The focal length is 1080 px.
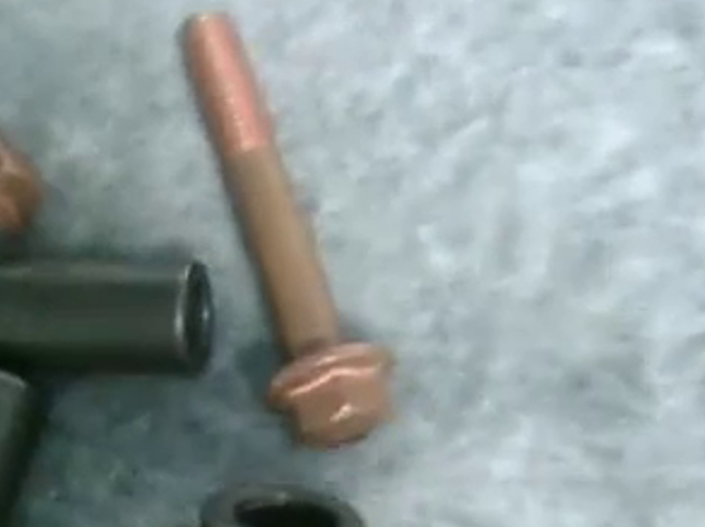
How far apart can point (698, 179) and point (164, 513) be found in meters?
0.098

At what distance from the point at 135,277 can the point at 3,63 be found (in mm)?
54

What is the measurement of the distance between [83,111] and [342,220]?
0.050 metres

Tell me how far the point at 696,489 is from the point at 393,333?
5.0 cm

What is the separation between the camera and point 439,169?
0.177 metres

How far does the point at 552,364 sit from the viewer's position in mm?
165

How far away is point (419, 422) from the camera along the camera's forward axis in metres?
0.164

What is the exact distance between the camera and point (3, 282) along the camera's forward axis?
166 mm

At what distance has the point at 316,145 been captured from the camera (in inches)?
7.13

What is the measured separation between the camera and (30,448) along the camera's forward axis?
0.166m

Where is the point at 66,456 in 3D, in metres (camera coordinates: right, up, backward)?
(-0.045, -0.030, -0.169)

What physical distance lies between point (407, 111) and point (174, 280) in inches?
1.91

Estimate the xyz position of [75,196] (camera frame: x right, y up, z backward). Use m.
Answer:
(-0.046, 0.011, -0.183)

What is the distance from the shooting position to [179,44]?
0.622 ft

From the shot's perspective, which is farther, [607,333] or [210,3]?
[210,3]

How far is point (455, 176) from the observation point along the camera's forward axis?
177 millimetres

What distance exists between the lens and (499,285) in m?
0.170

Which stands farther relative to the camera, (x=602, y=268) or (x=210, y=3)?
(x=210, y=3)

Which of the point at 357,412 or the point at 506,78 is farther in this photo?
the point at 506,78

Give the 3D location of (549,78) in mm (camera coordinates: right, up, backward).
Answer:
(32, 30, -180)

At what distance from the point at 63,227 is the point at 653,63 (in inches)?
3.92
